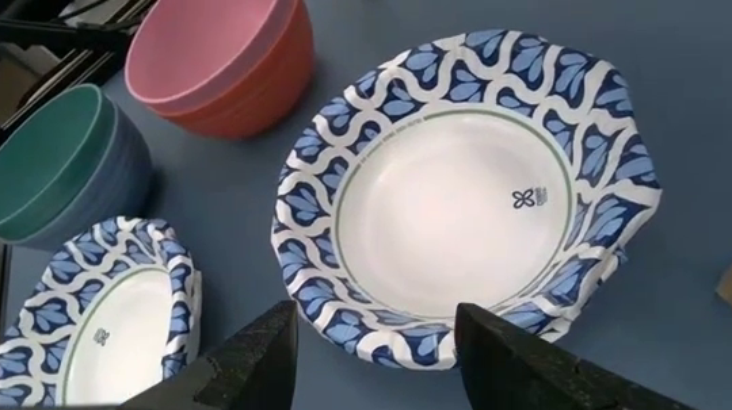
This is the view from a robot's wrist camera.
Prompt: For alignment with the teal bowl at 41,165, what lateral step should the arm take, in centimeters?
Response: 30.0 cm to the left.

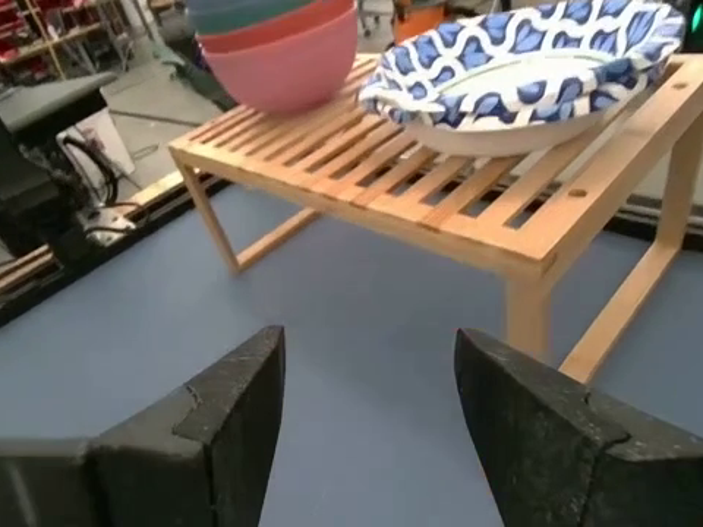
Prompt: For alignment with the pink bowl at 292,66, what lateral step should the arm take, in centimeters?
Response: 4.6 cm to the left.

